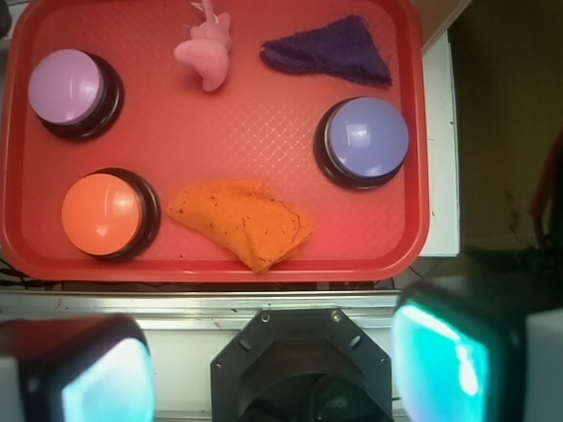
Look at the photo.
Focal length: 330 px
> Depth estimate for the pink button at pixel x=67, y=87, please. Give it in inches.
10.9
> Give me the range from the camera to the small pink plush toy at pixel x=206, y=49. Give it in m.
0.274
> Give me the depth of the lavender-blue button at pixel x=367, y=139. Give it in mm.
287
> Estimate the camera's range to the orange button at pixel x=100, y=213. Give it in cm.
26.7
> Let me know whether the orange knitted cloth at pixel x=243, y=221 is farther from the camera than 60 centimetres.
nope
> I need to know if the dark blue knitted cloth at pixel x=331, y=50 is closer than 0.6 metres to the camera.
yep
